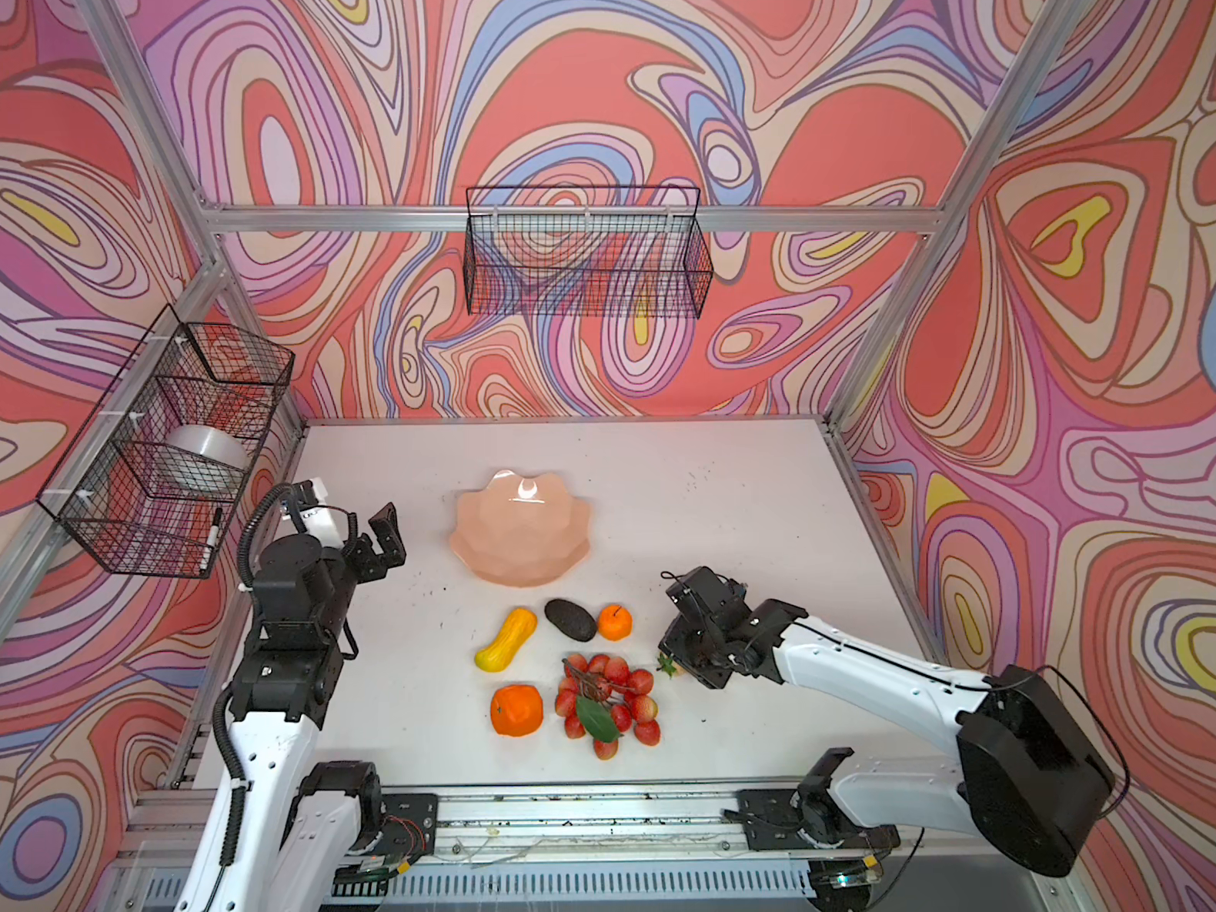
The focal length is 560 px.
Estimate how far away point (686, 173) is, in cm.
90.5
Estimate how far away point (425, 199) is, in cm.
92.3
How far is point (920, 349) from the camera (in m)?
1.042
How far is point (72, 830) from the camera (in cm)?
66.0
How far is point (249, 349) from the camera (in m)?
0.858
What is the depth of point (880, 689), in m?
0.505
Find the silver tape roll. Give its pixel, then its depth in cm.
(212, 439), 76.1 cm
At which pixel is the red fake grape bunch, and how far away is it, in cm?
(602, 697), 82.2 cm
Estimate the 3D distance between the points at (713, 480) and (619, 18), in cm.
77.3
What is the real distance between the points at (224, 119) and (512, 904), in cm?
113.8
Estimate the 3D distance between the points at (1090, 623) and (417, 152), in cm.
111.5
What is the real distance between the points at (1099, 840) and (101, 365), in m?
1.366
